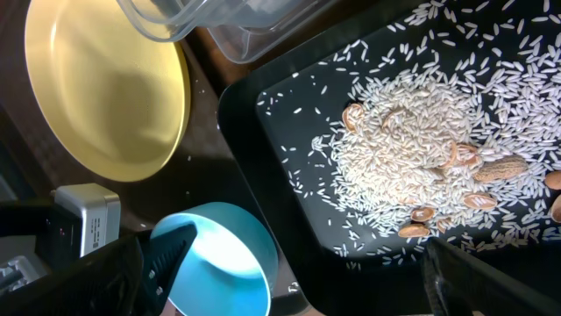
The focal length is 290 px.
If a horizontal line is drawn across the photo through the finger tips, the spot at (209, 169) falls above it.
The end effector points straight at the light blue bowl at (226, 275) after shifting 5.3 cm to the left and 15.9 cm down.
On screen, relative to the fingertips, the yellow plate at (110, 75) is higher.
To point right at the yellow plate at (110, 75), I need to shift 16.0 cm to the left and 3.0 cm up.
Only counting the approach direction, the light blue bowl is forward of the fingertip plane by 14.1 cm.
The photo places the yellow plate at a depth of 26.7 cm.
